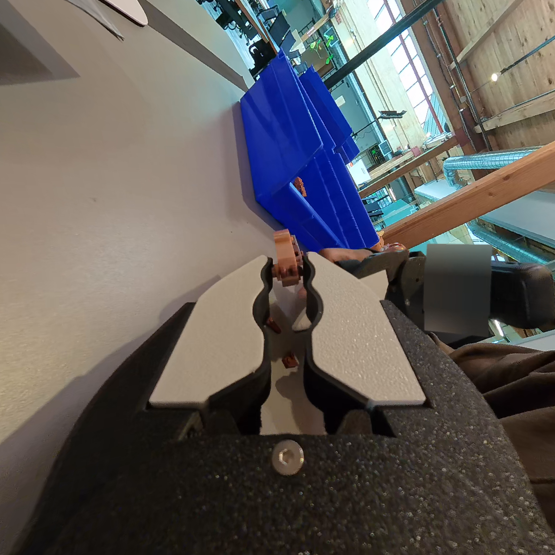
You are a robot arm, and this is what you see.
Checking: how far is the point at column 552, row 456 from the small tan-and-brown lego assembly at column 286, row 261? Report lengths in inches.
13.5 inches
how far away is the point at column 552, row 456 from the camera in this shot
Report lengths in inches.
9.7 inches
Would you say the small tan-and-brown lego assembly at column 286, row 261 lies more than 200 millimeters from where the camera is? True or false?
false
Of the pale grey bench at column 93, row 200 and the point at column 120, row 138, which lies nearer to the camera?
the pale grey bench at column 93, row 200
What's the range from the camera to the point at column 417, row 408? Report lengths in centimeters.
6.0 centimeters
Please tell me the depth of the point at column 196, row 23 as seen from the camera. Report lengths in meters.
0.458 meters
